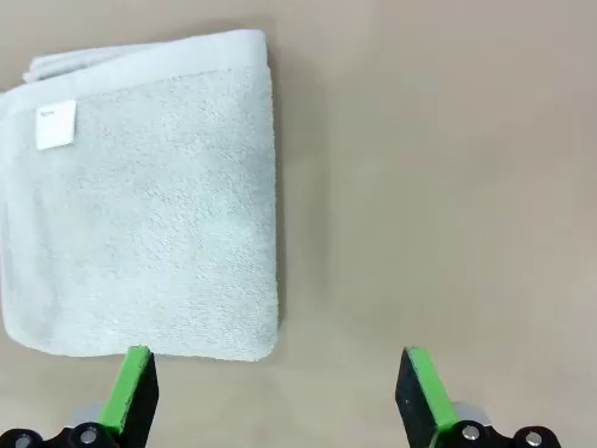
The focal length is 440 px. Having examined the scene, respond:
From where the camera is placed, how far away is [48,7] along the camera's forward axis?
0.23 metres

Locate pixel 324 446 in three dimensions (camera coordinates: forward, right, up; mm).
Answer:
(280, 21, -157)

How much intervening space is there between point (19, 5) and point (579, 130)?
0.36 meters

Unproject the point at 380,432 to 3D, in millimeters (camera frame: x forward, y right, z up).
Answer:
(272, 58, -143)

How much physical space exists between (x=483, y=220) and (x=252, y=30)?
0.524ft

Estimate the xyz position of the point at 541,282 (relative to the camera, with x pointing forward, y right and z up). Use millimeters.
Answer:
(234, 147, -34)

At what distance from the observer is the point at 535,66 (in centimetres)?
20.5

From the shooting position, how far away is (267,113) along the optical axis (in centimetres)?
21.5

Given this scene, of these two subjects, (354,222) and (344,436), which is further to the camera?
(344,436)

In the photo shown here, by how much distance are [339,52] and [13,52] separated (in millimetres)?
216

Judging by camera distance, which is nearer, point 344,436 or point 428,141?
point 428,141

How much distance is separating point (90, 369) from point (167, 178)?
171 millimetres

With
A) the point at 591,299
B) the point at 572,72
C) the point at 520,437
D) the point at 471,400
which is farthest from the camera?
the point at 471,400

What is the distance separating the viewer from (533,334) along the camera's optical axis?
242 mm

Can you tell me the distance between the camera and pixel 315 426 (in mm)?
277

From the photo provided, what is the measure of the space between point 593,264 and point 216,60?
0.25 meters

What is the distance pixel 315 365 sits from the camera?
264mm

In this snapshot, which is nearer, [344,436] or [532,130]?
[532,130]

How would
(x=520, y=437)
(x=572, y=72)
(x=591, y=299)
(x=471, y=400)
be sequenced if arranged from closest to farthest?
(x=520, y=437)
(x=572, y=72)
(x=591, y=299)
(x=471, y=400)

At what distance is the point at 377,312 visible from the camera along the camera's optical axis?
0.820ft

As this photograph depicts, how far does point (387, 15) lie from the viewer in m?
0.21

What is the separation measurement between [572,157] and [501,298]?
9.3cm

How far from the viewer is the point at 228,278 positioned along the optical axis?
231 mm
